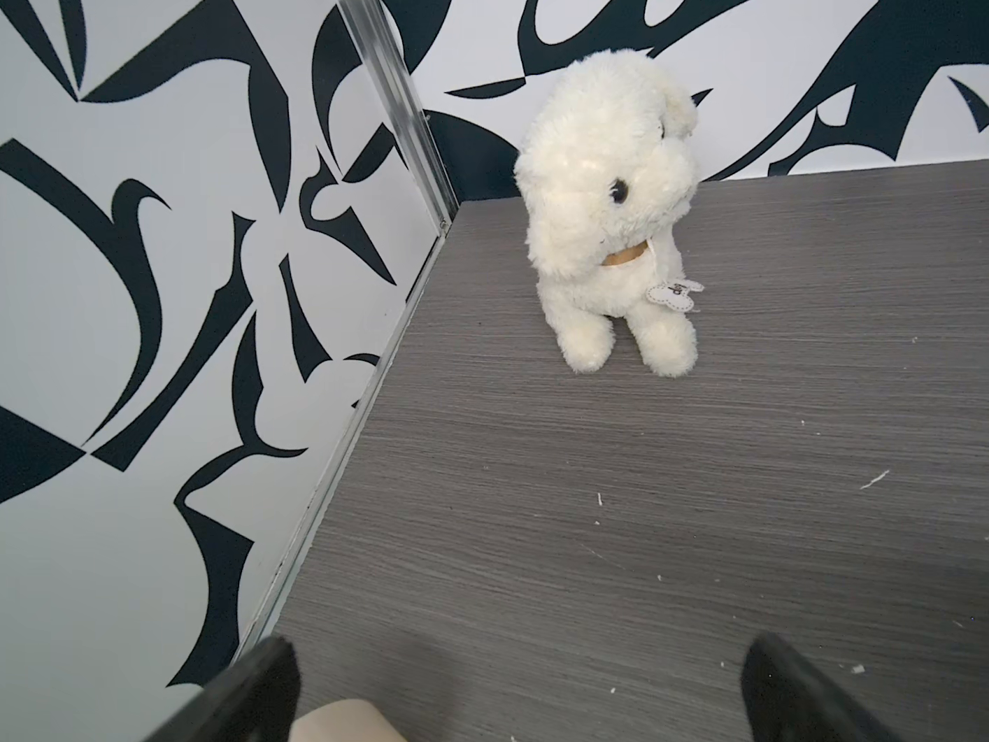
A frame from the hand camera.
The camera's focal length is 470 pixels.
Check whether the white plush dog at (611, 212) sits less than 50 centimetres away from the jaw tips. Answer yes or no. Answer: Yes
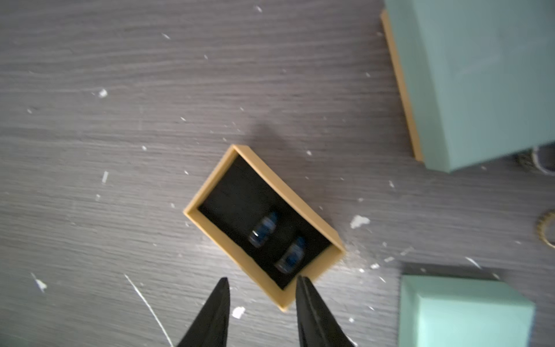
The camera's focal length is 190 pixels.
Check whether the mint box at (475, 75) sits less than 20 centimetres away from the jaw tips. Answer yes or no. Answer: Yes
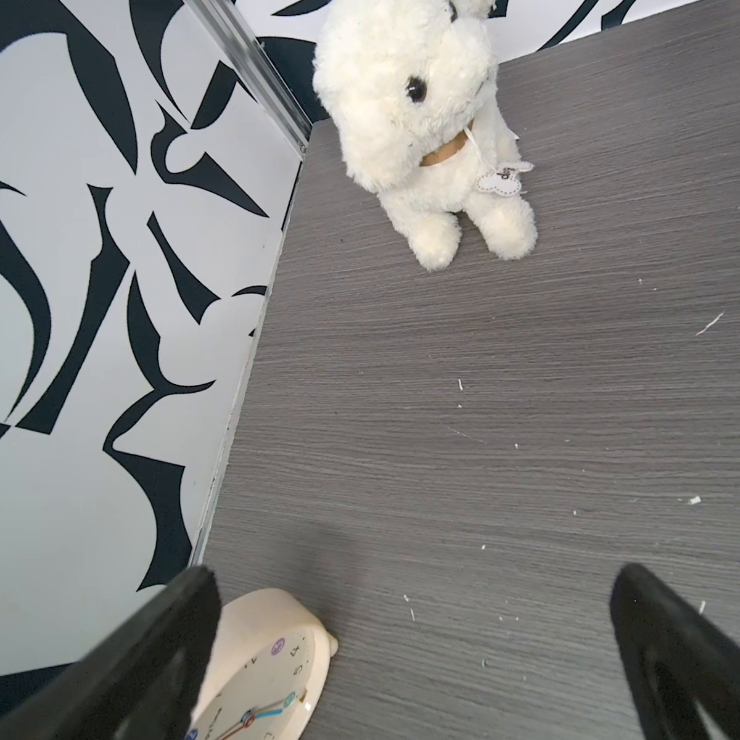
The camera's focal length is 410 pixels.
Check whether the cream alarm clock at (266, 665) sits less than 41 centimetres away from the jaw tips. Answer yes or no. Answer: Yes
